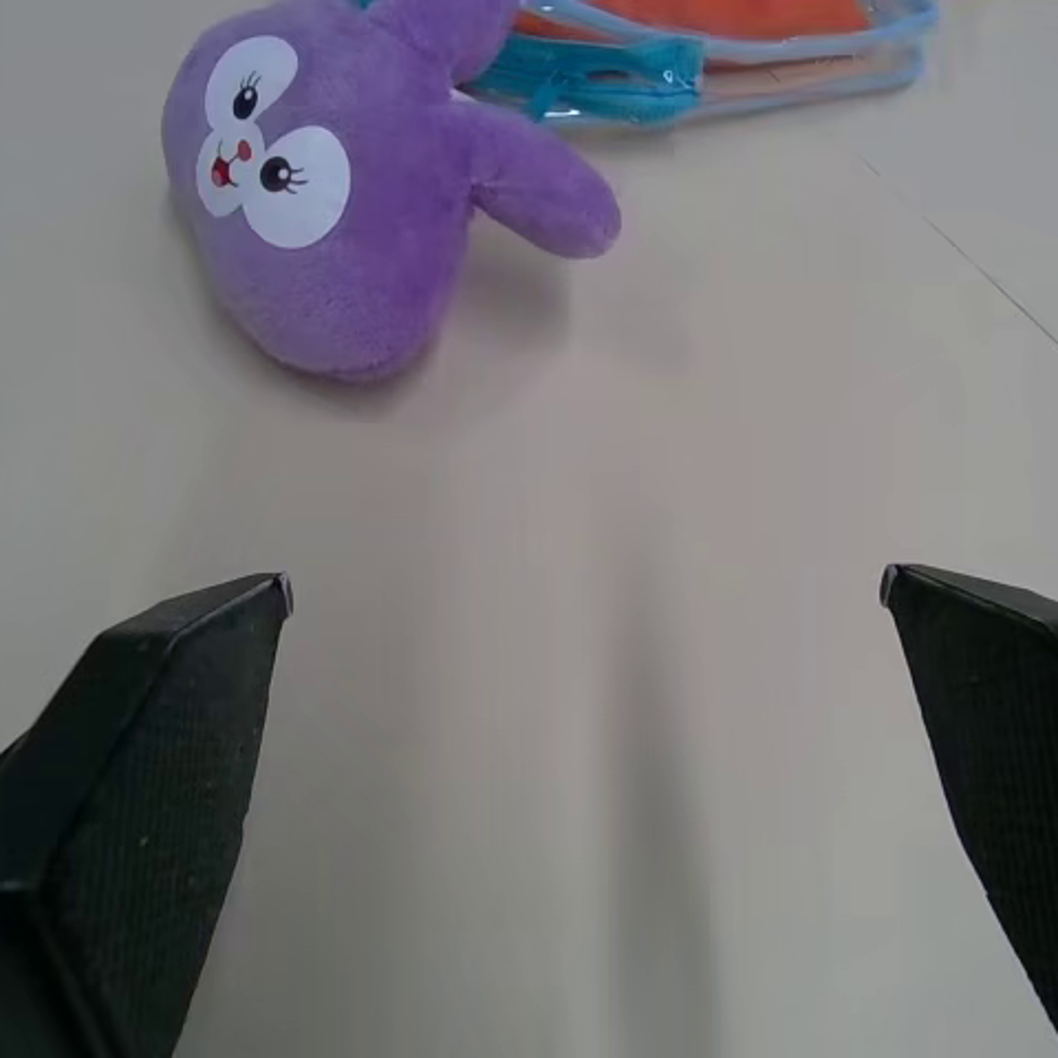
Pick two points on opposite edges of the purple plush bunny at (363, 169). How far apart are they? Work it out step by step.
True size ≈ 7.0 cm
Edges: (201, 250), (489, 107)
Size in pixels = √((489 − 201)² + (250 − 107)²) = 322 px
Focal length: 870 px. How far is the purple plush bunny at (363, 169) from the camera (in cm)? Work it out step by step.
Distance = focal length × true size / size in pixels = 870 × 7.0 / 322 = 18.9 cm
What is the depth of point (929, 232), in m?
0.288
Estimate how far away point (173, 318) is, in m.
0.220
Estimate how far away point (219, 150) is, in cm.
18.3
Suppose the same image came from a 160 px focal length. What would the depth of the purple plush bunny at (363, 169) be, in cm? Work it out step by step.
Distance = focal length × true size / size in pixels = 160 × 7.0 / 322 = 3.5 cm
